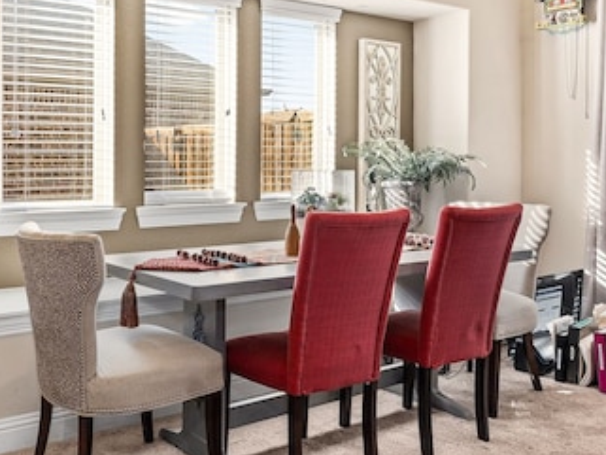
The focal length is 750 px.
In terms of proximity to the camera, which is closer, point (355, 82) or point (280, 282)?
point (280, 282)

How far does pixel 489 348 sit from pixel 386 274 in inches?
33.5

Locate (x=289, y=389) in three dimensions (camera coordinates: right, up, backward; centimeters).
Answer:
(-5, -58, -277)

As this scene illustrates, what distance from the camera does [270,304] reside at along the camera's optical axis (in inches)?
159

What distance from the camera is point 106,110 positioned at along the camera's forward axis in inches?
149

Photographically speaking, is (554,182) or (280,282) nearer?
(280,282)

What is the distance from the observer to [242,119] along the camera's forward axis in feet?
14.4

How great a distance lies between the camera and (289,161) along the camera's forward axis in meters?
4.66

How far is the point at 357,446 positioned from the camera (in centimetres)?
333

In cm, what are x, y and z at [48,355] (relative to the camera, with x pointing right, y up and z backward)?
(-89, -45, -258)

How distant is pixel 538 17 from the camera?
5077 mm

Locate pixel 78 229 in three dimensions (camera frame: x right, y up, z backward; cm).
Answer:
(-113, -1, -369)

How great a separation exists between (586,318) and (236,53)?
2.61 m

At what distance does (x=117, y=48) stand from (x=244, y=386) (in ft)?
6.07

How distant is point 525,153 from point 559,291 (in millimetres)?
1036

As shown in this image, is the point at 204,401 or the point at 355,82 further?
the point at 355,82

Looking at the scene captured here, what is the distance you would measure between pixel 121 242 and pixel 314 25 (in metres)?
1.88

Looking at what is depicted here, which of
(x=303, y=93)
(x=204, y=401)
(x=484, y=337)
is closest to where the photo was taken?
(x=204, y=401)

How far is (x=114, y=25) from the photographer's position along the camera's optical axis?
148 inches

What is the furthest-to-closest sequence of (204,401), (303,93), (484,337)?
1. (303,93)
2. (484,337)
3. (204,401)

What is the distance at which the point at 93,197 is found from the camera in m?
3.80

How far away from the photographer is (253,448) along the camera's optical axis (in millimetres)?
3256

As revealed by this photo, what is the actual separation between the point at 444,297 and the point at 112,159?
1785 mm
